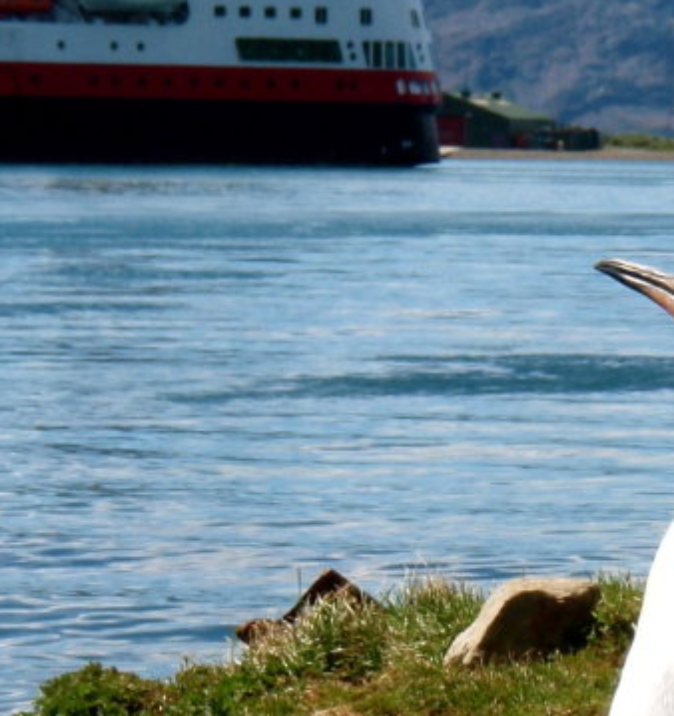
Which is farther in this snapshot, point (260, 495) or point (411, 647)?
point (260, 495)

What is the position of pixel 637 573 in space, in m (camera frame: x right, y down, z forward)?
(1.97, 1.41, 14.76)

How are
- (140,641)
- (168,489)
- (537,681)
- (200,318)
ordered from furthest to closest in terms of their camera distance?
(200,318), (168,489), (140,641), (537,681)

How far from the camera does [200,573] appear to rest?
52.1 feet

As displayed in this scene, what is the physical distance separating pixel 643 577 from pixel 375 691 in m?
3.60

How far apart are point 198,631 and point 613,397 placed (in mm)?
12729

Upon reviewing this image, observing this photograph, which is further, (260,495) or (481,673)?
(260,495)

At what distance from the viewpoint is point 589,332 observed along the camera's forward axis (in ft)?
112

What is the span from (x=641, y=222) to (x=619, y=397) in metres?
38.3

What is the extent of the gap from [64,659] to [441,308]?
24135 millimetres

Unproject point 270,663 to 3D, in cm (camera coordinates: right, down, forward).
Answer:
(-33, 149, 1104)

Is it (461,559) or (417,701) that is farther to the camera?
(461,559)

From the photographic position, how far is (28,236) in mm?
52699

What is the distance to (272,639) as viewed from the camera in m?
11.5

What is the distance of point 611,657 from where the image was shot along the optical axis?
1023 centimetres

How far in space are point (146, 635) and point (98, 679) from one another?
9.31ft

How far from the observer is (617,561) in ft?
51.9

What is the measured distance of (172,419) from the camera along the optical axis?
2404 cm

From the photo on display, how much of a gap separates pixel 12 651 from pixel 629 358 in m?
18.0

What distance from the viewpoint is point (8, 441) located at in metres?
22.6

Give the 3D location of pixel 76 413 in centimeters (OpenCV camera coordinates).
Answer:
(-280, 60, 2450)

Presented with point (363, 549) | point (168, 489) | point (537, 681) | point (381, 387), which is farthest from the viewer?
point (381, 387)

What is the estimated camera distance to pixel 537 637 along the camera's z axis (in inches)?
410
